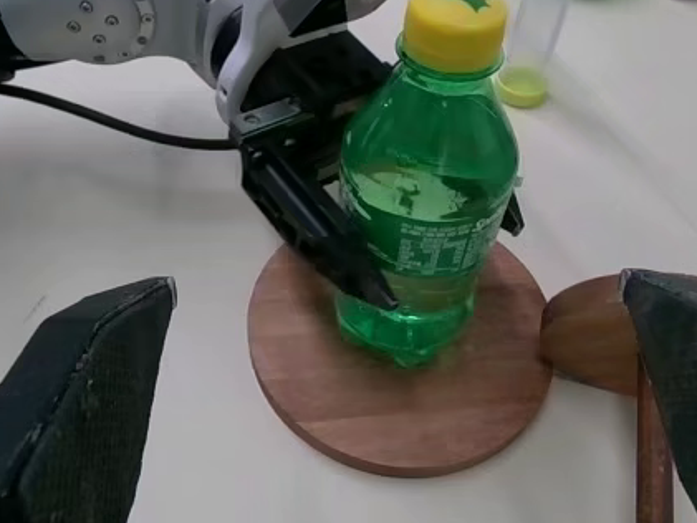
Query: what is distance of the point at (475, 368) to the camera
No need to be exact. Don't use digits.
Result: Eleven inches.
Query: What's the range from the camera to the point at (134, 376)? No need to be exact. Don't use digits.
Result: Three inches.
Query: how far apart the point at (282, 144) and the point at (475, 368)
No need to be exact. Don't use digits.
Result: Five inches.
